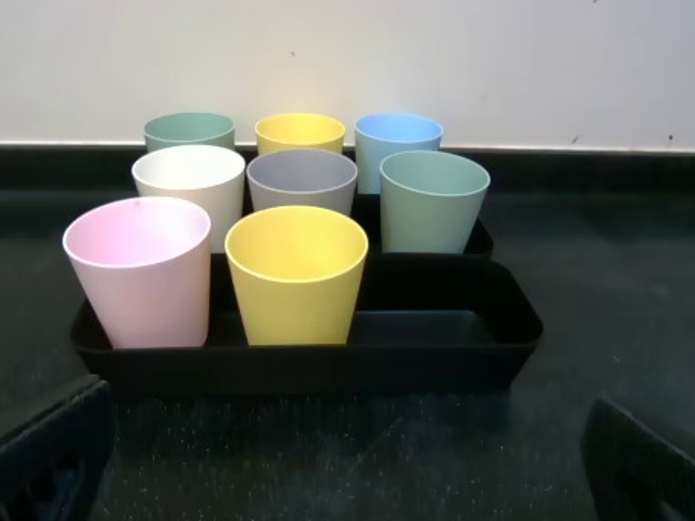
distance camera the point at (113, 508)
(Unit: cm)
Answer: About 21.9 centimeters.
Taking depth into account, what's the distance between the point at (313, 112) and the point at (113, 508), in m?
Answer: My estimate is 0.347 meters.
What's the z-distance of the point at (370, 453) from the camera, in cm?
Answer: 25.2 centimeters from the camera.
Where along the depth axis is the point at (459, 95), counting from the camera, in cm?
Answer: The depth is 45.9 centimeters.
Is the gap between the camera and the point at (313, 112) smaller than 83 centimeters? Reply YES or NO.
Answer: YES
